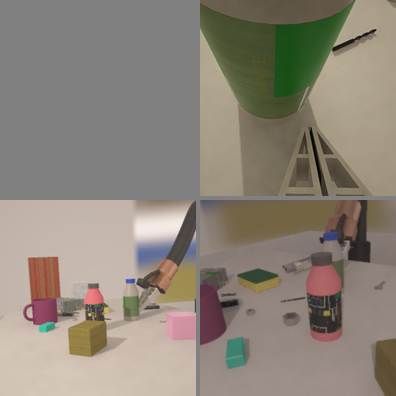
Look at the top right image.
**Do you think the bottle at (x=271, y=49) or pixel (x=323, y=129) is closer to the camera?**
The bottle at (x=271, y=49).

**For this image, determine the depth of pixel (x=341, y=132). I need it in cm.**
10.8 centimetres.

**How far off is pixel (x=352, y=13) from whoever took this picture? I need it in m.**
0.168 metres.

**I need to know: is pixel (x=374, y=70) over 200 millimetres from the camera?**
Nope.

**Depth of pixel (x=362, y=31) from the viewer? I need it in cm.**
15.8 centimetres.

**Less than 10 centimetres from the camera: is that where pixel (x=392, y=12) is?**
Nope.

